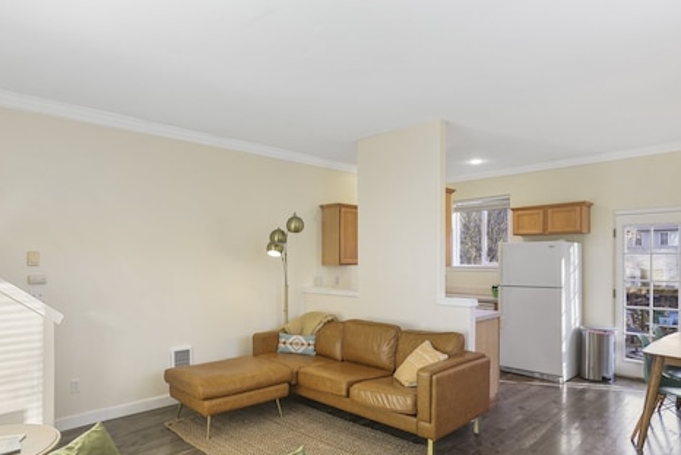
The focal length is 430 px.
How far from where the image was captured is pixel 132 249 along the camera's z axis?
3.93 metres

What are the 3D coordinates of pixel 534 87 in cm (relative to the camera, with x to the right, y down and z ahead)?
(146, -105, 343)

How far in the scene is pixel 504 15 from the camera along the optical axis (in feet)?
7.95

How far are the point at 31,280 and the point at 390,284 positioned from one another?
323 centimetres

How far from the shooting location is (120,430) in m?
3.44

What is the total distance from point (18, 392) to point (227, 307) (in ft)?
7.33

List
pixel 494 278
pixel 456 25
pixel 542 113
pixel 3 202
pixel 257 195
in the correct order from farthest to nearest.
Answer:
pixel 494 278 → pixel 257 195 → pixel 542 113 → pixel 3 202 → pixel 456 25

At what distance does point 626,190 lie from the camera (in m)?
5.46

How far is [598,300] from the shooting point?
562 cm

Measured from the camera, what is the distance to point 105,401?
3.67m

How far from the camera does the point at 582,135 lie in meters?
4.78

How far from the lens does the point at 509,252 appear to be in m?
5.68

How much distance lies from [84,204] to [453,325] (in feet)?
11.4

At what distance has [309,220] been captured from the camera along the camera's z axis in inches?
219

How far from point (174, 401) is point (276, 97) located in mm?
3093

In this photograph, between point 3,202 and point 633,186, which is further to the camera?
point 633,186

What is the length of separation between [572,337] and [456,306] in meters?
2.37

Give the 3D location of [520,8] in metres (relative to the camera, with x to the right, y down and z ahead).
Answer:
(0.92, -1.12, 2.36)

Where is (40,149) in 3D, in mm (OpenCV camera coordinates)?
(-2513, -642, 3478)

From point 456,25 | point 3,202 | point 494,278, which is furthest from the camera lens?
point 494,278

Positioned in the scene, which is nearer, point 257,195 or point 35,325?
point 35,325

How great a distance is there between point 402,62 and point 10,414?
11.1 feet

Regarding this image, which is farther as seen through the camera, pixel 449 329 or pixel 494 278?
pixel 494 278
